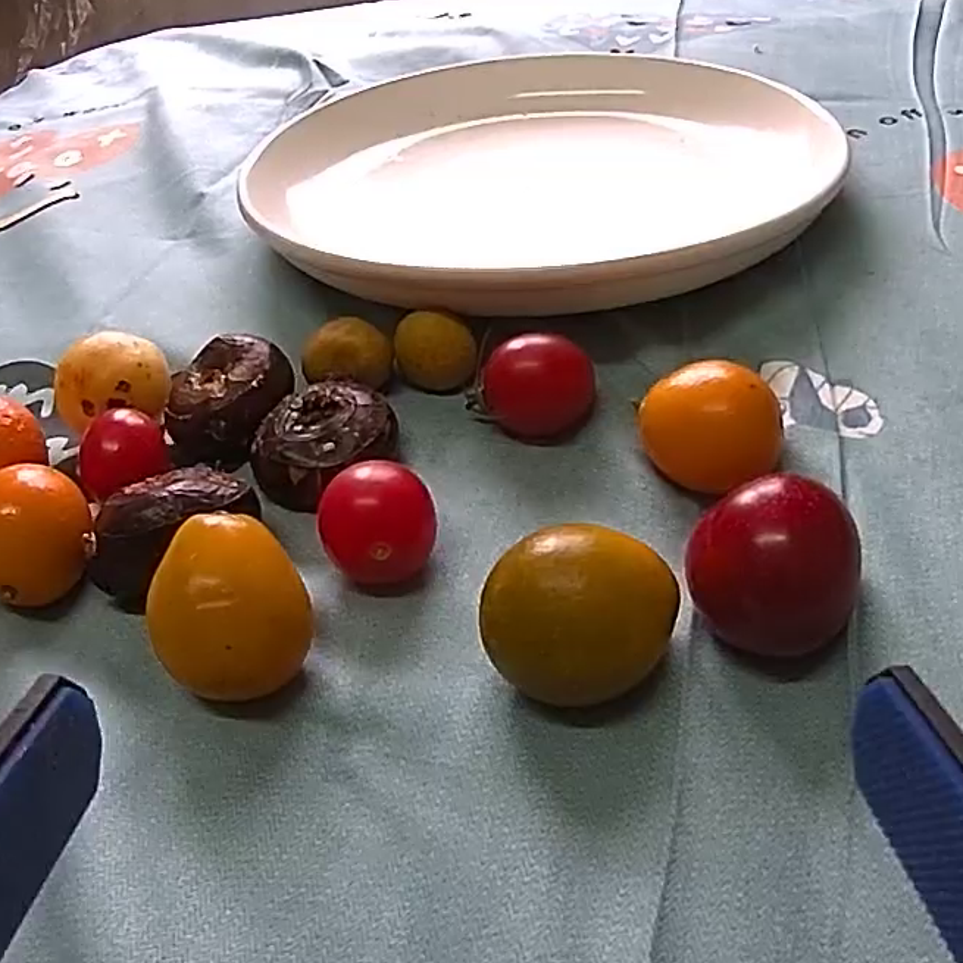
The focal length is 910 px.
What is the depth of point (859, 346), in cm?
26.7
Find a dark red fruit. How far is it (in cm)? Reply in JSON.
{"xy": [774, 553], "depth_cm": 17.7}
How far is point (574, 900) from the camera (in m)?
0.148
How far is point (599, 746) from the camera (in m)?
0.175
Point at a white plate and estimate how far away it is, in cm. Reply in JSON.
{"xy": [562, 181], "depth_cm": 39.0}
